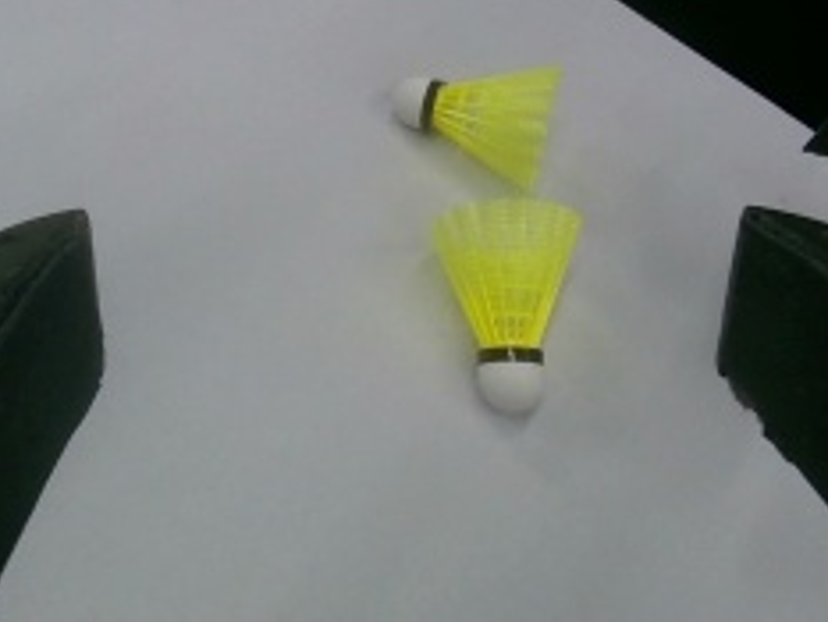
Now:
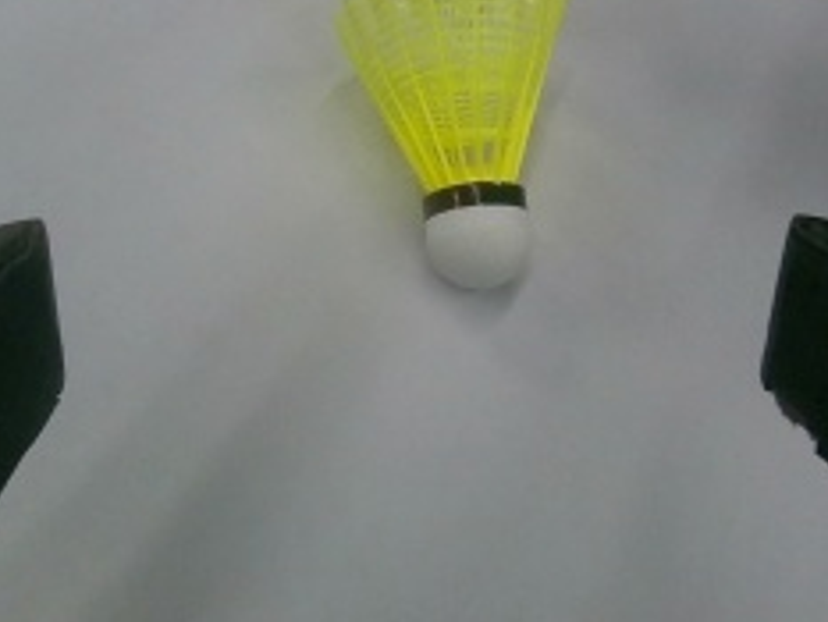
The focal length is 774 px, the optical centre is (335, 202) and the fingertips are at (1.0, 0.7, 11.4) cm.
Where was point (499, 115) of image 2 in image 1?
[530, 304]
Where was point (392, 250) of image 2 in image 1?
[452, 381]
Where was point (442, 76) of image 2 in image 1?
[498, 277]
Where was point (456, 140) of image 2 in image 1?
[503, 317]
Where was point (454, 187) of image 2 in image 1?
[498, 348]
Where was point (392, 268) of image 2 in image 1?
[451, 393]
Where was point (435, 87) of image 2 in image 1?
[492, 283]
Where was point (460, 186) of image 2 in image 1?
[502, 347]
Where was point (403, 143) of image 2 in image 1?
[468, 313]
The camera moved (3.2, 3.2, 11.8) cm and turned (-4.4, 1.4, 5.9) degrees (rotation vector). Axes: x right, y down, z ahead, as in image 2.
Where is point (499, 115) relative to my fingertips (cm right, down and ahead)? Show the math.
In image 1: (530, 304)
Lens distortion: small
Without the rotation = (530, 304) rotated by (4.4, -1.4, -5.9) degrees = (515, 224)
Shift in y = 224 − 115 = 109 px
Pixels from centre = 224 − 202 = 22 px
Depth = (focal length × move down − pixels from centre × move ahead) ÷ shift = (774 × 3.2 − 22 × 11.8) ÷ 109 = (2476.8 − 259.6) ÷ 109 = 2217.2 ÷ 109 = 20.3 cm
Right of the camera = (x − centre x) × depth ÷ focal length = (499 − 335) × 20.3 ÷ 774 = 4.3 cm
Down from the camera = (y − centre y) × depth ÷ focal length = (115 − 202) × 20.3 ÷ 774 = -2.3 cm
From the fingertips = (right, down, depth) − fingertips = (4.3, -2.3, 20.3) − (1.0, 0.7, 11.4) = (3.3, -3.0, 8.9) cm
Would the fingertips close on that exact spot? no
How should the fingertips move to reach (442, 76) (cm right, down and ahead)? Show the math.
In image 1: (498, 277)
Lens distortion: small
Without the rotation = (498, 277) rotated by (4.4, -1.4, -5.9) degrees = (482, 201)
Shift in y = 201 − 76 = 125 px
Pixels from centre = 201 − 202 = -1 px
Depth = (focal length × move down − pixels from centre × move ahead) ÷ shift = (774 × 3.2 − (-1) × 11.8) ÷ 125 = (2476.8 − (-11.8)) ÷ 125 = 2488.6 ÷ 125 = 19.9 cm
Right of the camera = (x − centre x) × depth ÷ focal length = (442 − 335) × 19.9 ÷ 774 = 2.8 cm
Down from the camera = (y − centre y) × depth ÷ focal length = (76 − 202) × 19.9 ÷ 774 = -3.2 cm
From the fingertips = (right, down, depth) − fingertips = (2.8, -3.2, 19.9) − (1.0, 0.7, 11.4) = (1.8, -3.9, 8.5) cm
Would the fingertips close on that exact spot? no
